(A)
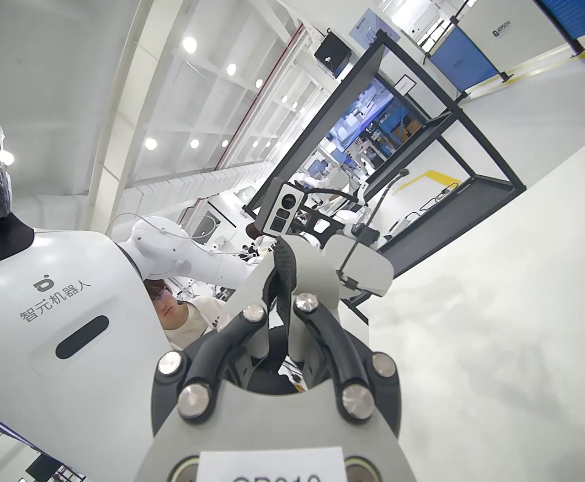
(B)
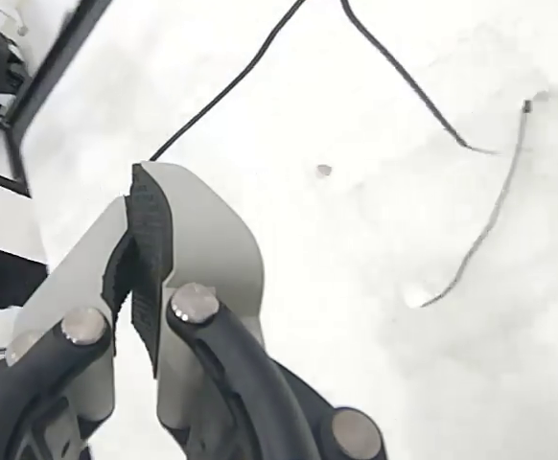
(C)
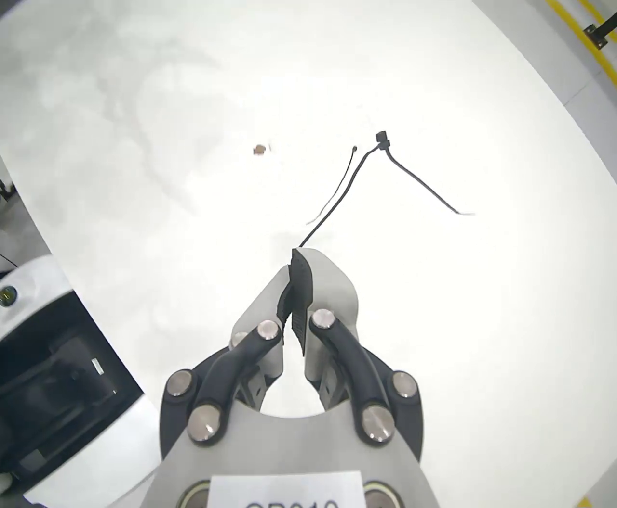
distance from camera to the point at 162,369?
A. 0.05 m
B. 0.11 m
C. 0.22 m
C

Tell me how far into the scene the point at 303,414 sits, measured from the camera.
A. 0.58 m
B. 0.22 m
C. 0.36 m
B

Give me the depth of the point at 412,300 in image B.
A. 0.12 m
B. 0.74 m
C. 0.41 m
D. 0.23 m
D

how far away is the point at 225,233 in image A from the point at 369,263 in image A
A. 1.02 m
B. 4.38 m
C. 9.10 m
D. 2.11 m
B

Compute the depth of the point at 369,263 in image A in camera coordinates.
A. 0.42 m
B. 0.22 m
B

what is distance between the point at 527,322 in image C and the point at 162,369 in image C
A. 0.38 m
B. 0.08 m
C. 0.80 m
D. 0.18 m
A

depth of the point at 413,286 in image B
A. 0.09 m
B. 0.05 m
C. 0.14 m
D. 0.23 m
D

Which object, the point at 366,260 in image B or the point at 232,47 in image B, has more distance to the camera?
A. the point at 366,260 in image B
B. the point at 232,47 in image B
B

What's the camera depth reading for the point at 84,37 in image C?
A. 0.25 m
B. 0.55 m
A

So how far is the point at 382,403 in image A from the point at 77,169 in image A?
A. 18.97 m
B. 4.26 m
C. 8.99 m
B

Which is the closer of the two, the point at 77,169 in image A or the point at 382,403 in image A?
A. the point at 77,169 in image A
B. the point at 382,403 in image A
B

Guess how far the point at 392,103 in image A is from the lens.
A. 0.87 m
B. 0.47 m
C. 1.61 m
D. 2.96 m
D

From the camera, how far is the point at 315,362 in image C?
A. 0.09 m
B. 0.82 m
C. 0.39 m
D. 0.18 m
A

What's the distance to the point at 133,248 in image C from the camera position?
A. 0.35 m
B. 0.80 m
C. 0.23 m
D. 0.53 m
C

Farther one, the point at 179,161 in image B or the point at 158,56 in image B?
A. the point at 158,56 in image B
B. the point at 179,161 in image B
A

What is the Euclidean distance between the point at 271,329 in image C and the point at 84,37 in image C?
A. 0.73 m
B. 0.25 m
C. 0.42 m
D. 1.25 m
C

